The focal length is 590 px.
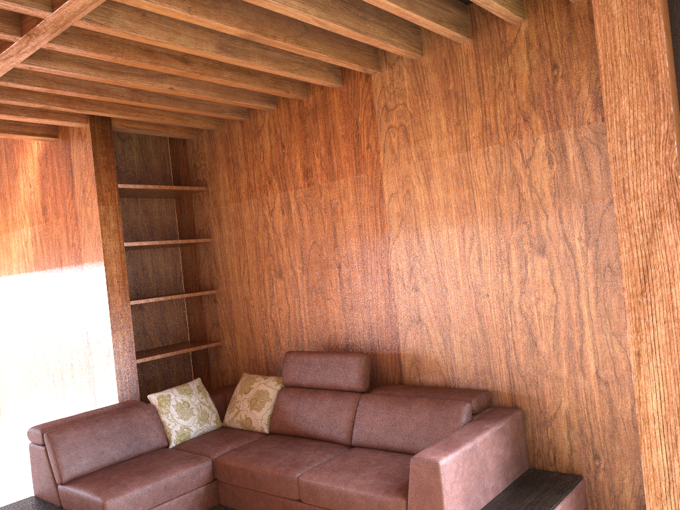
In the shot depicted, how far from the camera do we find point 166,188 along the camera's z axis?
13.3ft

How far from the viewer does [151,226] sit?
441 centimetres

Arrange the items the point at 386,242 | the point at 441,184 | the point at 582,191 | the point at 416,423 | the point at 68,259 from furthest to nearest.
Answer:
the point at 68,259 > the point at 386,242 > the point at 441,184 > the point at 416,423 > the point at 582,191

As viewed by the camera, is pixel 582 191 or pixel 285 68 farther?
pixel 285 68

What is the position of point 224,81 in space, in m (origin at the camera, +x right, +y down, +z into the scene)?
(-0.67, -0.94, 3.14)

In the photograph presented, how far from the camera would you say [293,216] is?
3772 millimetres

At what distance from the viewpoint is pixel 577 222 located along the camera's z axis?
8.66 feet

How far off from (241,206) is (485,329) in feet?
6.43

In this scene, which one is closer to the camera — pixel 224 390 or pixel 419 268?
pixel 419 268

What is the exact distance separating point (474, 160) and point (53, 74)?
218 cm

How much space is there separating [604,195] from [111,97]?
258cm

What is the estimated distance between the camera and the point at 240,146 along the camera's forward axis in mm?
4054

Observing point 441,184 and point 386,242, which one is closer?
point 441,184

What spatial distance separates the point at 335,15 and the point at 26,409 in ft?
12.7

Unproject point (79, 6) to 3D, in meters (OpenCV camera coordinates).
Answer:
(-0.98, -0.91, 2.14)

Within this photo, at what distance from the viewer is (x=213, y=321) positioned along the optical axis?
4.37 meters

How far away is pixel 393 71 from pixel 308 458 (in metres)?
2.08

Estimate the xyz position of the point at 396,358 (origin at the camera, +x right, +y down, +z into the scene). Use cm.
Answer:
(26, 56, 333)

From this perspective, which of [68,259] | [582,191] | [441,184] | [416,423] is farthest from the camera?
[68,259]

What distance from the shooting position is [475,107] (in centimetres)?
292

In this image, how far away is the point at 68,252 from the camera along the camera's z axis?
396 cm

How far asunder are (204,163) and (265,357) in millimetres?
1483

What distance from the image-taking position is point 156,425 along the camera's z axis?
3.42 metres
